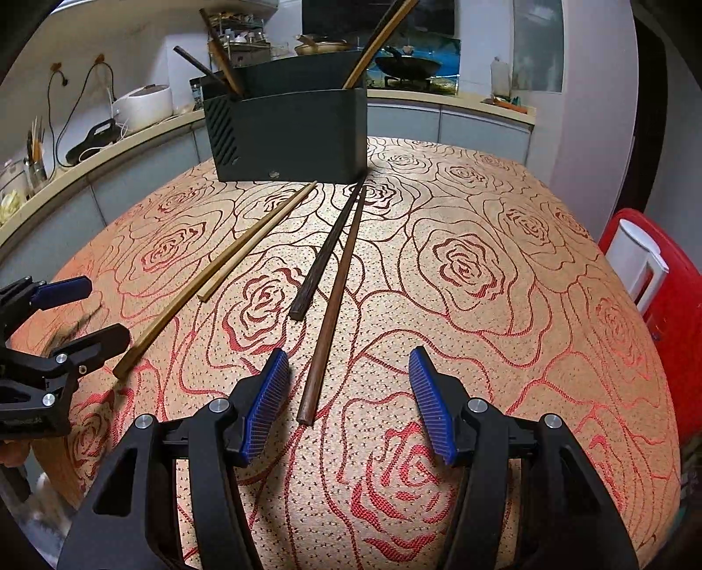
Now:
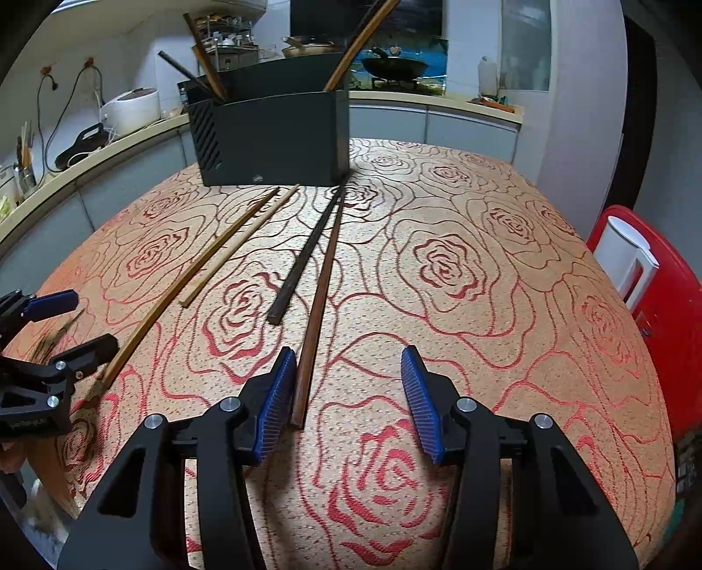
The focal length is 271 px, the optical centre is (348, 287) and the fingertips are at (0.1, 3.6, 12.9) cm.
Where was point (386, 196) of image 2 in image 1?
[404, 195]
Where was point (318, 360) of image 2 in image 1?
[340, 356]
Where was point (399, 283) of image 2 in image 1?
[421, 280]
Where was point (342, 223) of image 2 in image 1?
[361, 221]
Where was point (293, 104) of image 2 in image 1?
[310, 101]
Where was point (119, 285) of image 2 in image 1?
[134, 278]
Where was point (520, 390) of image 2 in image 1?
[537, 388]
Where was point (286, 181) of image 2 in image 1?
[303, 177]
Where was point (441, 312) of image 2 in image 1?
[461, 310]
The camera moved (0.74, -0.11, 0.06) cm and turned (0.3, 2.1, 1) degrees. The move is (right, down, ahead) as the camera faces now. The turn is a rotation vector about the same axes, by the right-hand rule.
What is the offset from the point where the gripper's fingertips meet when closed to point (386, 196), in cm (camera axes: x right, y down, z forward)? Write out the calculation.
Match in image 1: (404, 195)
Lens distortion: small
With the camera's turn undone = (404, 195) rotated by (-0.3, -2.1, -1) degrees = (392, 196)
Shift in x = 392 - 386 = 6 px, too small to triangulate
Depth ≈ 27.5 cm
Right of the camera ≈ 4.0 cm
Down from the camera ≈ -9.7 cm
Offset = (right, down, depth) - fingertips = (4.0, -9.7, 27.5) - (0.1, 3.6, 12.9) = (3.9, -13.3, 14.6) cm
Between the fingers? no
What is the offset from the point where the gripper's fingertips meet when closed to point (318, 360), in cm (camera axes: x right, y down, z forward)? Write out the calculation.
Match in image 1: (340, 356)
Lens distortion: too large to triangulate
Depth ≈ 13.1 cm
Right of the camera = (x - centre x) * depth / focal length = (318 - 348) * 13.1 / 271 = -1.5 cm
Down from the camera = (y - centre y) * depth / focal length = (360 - 287) * 13.1 / 271 = 3.5 cm
Offset = (right, down, depth) - fingertips = (-1.5, 3.5, 13.1) - (0.1, 3.6, 12.9) = (-1.6, -0.1, 0.2) cm
Between the fingers? yes
